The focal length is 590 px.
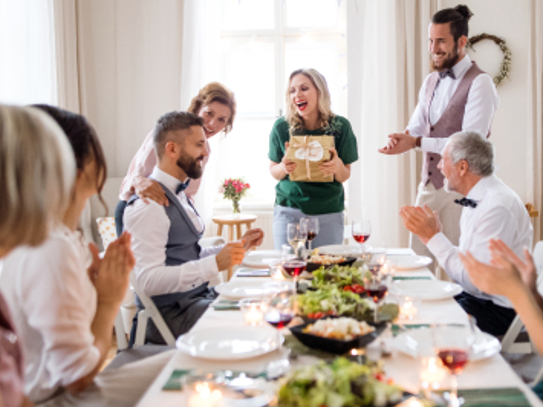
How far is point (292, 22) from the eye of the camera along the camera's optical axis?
5.28 metres

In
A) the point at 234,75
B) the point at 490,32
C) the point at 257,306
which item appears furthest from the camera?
the point at 234,75

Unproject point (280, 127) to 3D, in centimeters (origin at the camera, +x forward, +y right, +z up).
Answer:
(361, 6, 46)

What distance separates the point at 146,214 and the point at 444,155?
1293 mm

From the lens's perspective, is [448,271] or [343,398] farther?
[448,271]

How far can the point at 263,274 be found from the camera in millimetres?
2526

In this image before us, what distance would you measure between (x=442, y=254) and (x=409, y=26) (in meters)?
2.66

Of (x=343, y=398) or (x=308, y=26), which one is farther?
(x=308, y=26)

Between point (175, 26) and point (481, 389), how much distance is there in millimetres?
4363

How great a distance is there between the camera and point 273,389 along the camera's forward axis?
4.06 ft

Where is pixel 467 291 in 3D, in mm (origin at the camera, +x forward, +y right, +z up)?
(2447, 829, -374)

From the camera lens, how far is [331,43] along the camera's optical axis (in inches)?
207

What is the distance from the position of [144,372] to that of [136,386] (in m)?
0.08

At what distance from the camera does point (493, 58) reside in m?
4.60

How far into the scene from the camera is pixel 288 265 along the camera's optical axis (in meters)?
2.02

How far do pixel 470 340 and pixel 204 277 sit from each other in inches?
50.5

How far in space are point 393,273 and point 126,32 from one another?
353cm

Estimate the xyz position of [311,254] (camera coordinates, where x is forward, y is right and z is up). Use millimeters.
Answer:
(2715, 184, -233)

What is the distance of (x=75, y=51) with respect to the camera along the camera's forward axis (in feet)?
16.4

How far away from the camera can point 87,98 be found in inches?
202

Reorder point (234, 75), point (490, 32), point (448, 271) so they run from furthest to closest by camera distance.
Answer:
point (234, 75)
point (490, 32)
point (448, 271)

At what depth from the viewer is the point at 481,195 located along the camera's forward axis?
97.1 inches

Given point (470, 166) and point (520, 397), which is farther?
point (470, 166)
